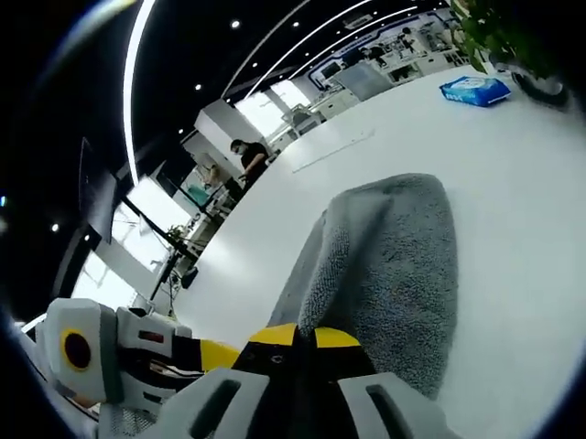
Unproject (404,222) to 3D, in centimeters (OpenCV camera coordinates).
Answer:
(9.0, -0.9, 15.1)

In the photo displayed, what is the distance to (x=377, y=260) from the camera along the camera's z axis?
0.143 m

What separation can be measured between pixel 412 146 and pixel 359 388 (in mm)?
330

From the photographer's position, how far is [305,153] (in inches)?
27.86

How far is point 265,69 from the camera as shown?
3615 mm

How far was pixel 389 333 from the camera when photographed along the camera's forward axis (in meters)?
0.103

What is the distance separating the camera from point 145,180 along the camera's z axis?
2.849 meters

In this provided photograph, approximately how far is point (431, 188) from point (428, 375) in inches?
6.23

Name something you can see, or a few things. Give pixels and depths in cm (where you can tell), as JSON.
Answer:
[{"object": "packet", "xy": [474, 90]}, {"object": "towel", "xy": [394, 256], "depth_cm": 13.7}]

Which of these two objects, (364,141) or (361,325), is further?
(364,141)

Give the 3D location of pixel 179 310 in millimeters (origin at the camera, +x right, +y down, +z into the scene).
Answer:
(-380, 247, 490)

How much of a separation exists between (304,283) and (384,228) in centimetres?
9.6

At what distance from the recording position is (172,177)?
1.508 metres

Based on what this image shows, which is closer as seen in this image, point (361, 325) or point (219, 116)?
point (361, 325)

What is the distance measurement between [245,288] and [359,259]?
8.73 inches

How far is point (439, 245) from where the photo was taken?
119mm

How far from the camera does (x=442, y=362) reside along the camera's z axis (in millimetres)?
70

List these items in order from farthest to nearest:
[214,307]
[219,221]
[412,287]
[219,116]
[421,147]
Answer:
[219,116]
[219,221]
[214,307]
[421,147]
[412,287]
